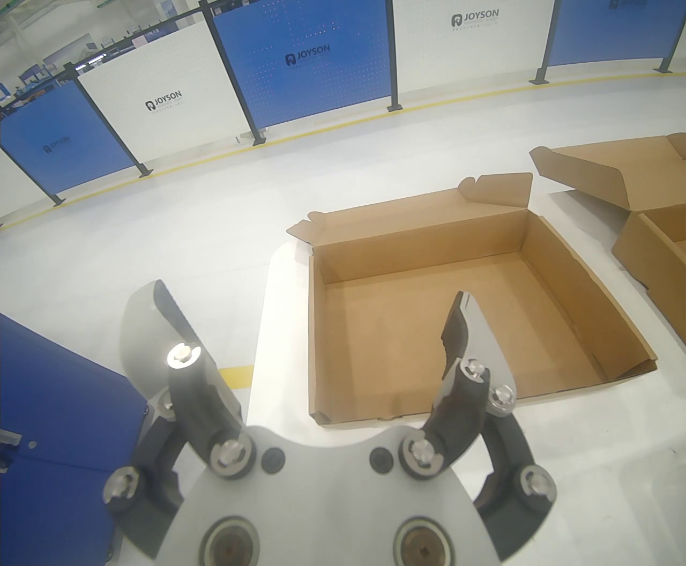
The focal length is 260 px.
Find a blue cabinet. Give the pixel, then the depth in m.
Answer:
[58,397], 0.787 m

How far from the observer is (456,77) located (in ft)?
8.241

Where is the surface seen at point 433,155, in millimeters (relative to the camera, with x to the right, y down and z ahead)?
(786, -1006, 1985)

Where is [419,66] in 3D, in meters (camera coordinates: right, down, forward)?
(0.850, -2.143, 2.424)

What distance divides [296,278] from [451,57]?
3156mm

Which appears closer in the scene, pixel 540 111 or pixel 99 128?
pixel 540 111

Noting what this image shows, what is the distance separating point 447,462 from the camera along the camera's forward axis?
0.205 ft

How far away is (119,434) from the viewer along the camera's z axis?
38.05 inches

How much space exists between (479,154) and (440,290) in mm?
2009

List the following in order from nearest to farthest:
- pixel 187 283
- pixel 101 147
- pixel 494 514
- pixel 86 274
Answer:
pixel 494 514 < pixel 187 283 < pixel 86 274 < pixel 101 147

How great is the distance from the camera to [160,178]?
9.877 feet

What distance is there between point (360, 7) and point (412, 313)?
9.600ft

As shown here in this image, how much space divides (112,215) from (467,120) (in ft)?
12.157

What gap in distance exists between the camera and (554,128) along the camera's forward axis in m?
1.895

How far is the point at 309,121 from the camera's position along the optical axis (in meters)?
2.929

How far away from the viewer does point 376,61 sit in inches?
93.94

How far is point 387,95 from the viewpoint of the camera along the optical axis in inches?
103.94

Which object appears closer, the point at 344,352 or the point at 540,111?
the point at 344,352
